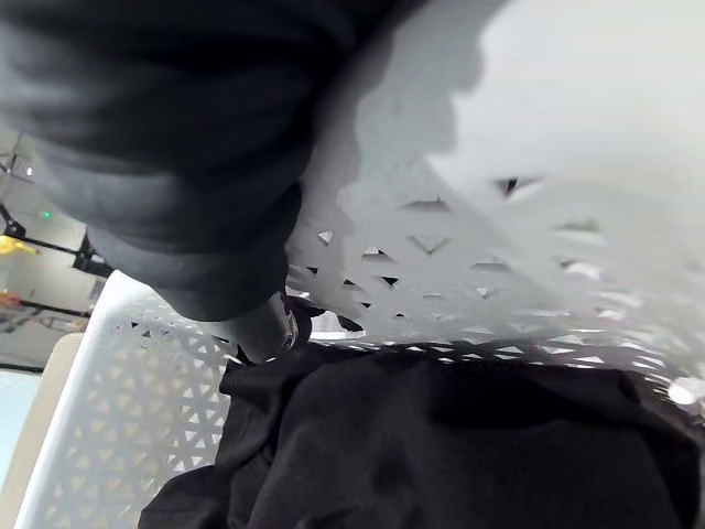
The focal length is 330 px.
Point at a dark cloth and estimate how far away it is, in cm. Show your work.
Location: (342, 440)
Opposite edges: (223, 437), (685, 437)
Size in pixels = 685 - 223 = 462 px
Physical size: about 16.8 cm
Depth = focal length * physical size / size in pixels = 330 * 16.8 / 462 = 12.0 cm
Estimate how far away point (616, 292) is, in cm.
6.8
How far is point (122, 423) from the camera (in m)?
0.182
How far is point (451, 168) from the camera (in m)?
0.051
